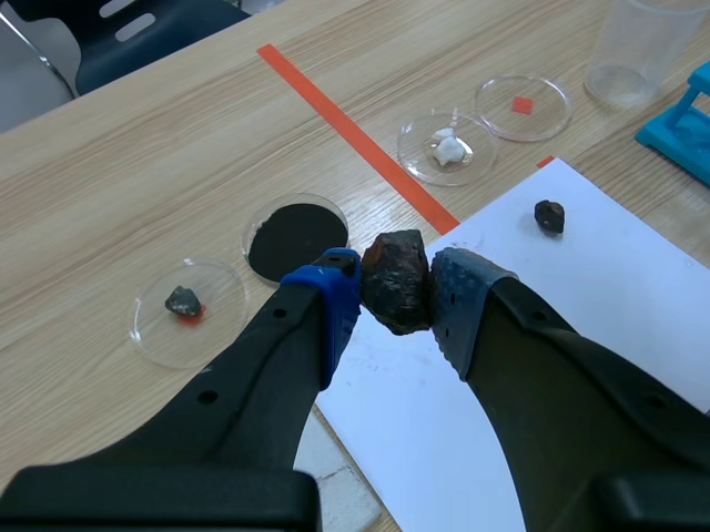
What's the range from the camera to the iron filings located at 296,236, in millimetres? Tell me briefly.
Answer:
The iron filings located at 296,236 appears at a camera distance of 369 millimetres.
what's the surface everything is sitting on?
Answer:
Light wood-grain tabletop
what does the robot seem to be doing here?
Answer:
It looks to be picking up and sorting rock samples into clear dishes.
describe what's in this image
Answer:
A gripper holds a dark, rough rock above a wooden table with a white sheet, clear round dishes holding a dark rock, black material and white pieces, another small dark rock, a clear plastic cup and a strip of orange-red tape.
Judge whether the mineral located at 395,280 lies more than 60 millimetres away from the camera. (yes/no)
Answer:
Yes.
